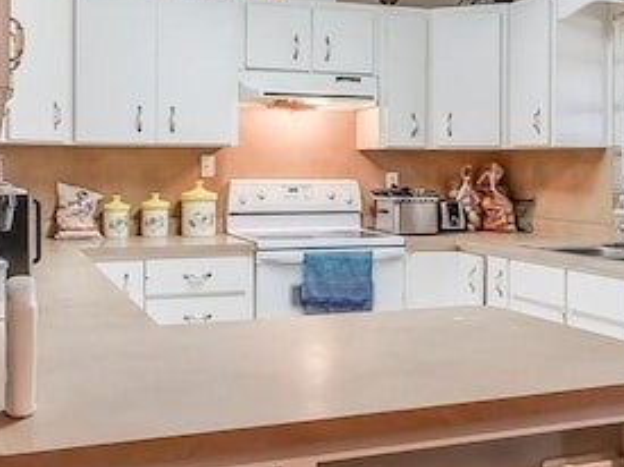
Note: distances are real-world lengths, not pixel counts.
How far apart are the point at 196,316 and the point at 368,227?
1.30 metres

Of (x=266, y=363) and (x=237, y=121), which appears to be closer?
(x=266, y=363)

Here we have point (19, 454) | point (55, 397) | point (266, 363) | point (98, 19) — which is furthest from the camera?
point (98, 19)

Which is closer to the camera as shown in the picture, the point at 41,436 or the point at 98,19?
the point at 41,436

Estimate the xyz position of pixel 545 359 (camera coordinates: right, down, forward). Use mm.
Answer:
(427, 229, 1488)

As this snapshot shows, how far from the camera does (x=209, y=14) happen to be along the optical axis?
3897 mm

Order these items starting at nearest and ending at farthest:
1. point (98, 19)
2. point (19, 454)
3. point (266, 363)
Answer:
point (19, 454)
point (266, 363)
point (98, 19)

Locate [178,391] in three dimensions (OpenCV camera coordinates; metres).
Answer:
(-0.21, 0.24, 1.23)

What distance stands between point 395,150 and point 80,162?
1.77m

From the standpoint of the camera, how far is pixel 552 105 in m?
4.02

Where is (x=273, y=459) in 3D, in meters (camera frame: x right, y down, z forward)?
(-0.06, 0.32, 1.14)

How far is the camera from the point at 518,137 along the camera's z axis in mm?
4211

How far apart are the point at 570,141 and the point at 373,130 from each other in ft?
3.39

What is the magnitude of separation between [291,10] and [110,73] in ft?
3.22

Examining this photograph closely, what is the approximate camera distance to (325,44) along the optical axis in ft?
13.5

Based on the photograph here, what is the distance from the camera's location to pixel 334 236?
4.09 metres

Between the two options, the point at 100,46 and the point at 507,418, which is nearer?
the point at 507,418

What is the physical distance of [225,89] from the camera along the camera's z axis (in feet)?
13.0

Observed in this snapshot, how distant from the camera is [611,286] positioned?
3251 millimetres

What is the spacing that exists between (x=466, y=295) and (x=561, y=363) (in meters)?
2.69

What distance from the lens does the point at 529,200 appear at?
4665mm

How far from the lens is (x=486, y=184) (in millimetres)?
4689

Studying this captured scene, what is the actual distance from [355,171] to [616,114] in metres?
1.42
